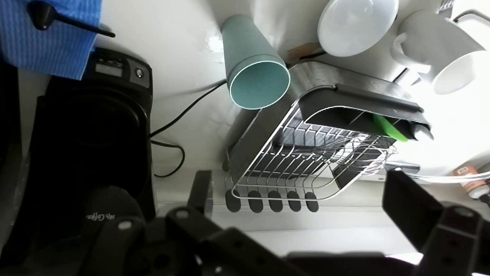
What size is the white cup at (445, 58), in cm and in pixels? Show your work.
True span ≈ 15.8 cm
Edges: (401, 23), (473, 80)
Apparent span = sqrt((473 - 401)^2 + (80 - 23)^2) = 92 px
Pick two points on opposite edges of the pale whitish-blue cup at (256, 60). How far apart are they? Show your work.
True span ≈ 7.8 cm
Edges: (225, 64), (280, 58)
Apparent span = sqrt((280 - 225)^2 + (64 - 58)^2) = 55 px
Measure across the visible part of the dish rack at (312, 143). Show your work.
True span ≈ 42.3 cm
Edges: (230, 210), (381, 79)
Apparent span = sqrt((381 - 230)^2 + (210 - 79)^2) = 200 px
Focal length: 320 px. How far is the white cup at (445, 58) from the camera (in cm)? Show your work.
Distance from the camera = focal length * true span / apparent span = 320 * 15.8 / 92 = 55.0 cm
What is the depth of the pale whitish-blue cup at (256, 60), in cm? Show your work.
Distance from the camera = focal length * true span / apparent span = 320 * 7.8 / 55 = 45.4 cm
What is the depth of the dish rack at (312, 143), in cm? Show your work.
Distance from the camera = focal length * true span / apparent span = 320 * 42.3 / 200 = 67.7 cm
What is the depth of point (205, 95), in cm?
62.1
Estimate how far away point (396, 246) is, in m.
0.979
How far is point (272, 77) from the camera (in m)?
0.472
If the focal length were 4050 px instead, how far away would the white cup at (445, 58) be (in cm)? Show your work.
Distance from the camera = focal length * true span / apparent span = 4050 * 15.8 / 92 = 695.5 cm
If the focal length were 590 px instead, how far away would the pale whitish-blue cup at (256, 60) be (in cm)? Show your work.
Distance from the camera = focal length * true span / apparent span = 590 * 7.8 / 55 = 83.7 cm
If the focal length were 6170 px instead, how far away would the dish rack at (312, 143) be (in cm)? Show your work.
Distance from the camera = focal length * true span / apparent span = 6170 * 42.3 / 200 = 1305.0 cm
